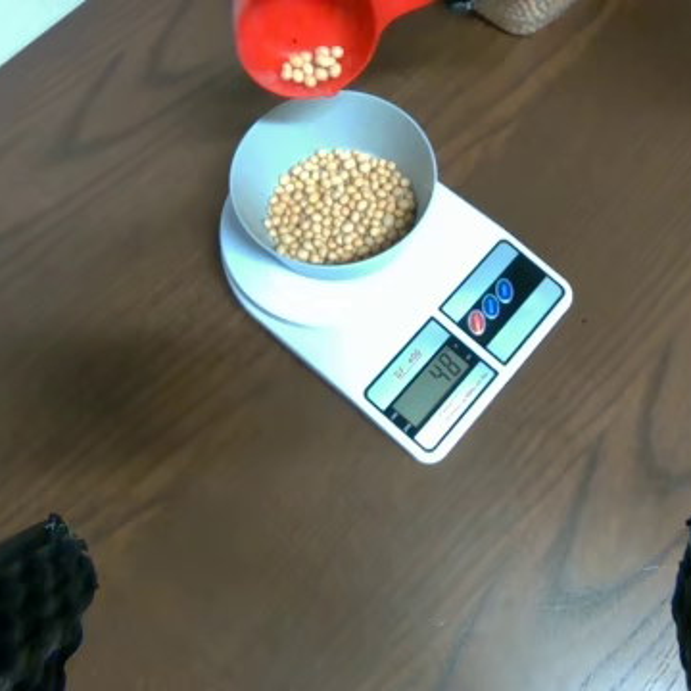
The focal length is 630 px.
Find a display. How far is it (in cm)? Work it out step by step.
Pixel: (444, 371)
Endpoints: (404, 417), (458, 355)
Size in pixels = √((458 - 404)² + (417 - 355)²) = 82 px
True size ≈ 5.2 cm
Depth = focal length × true size / size in pixels = 630 × 5.2 / 82 = 40.0 cm
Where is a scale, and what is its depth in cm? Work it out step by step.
Pixel: (417, 334)
Endpoints: (307, 363), (452, 192)
Size in pixels = √((452 - 307)² + (363 - 192)²) = 224 px
True size ≈ 15.4 cm
Depth = focal length × true size / size in pixels = 630 × 15.4 / 224 = 43.3 cm
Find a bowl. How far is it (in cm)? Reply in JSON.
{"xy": [354, 121], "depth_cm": 39.7}
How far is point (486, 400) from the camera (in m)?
0.389
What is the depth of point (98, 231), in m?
0.450
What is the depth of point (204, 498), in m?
0.387
